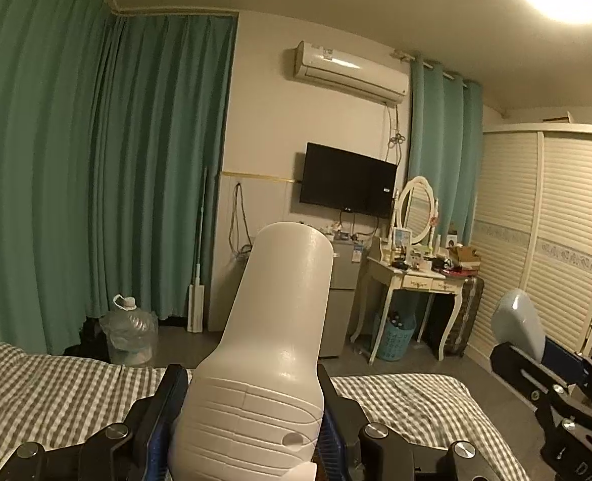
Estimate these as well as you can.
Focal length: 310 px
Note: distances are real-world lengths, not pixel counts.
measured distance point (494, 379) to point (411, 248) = 126 centimeters
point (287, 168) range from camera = 216 centimeters
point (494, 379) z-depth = 194 centimeters
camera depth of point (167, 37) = 181 centimeters
